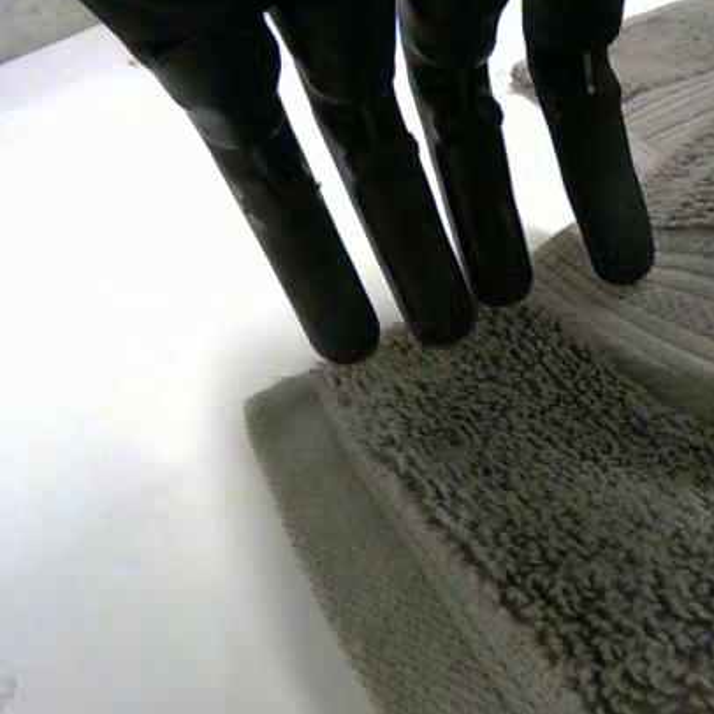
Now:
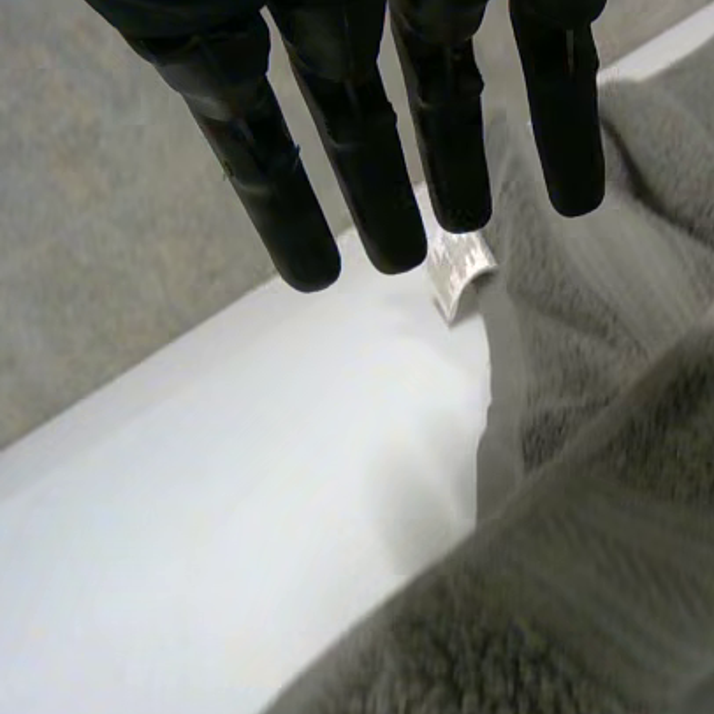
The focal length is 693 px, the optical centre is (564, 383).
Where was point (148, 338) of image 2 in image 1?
out of view
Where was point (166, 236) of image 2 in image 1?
out of view
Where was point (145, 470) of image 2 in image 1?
out of view
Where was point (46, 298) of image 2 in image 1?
out of view
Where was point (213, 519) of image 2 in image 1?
out of view
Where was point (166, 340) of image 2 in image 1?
out of view
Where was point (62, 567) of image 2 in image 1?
out of view
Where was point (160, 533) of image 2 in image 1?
out of view
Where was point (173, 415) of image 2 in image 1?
out of view
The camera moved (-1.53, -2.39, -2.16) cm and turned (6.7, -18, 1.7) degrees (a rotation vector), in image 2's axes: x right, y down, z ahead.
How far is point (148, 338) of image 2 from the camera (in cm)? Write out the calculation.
Same point in image 1: out of view, so can't triangulate
Estimated depth ≈ 62.4 cm
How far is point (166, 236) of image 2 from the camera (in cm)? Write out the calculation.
Same point in image 1: out of view, so can't triangulate
Estimated depth ≈ 60.2 cm
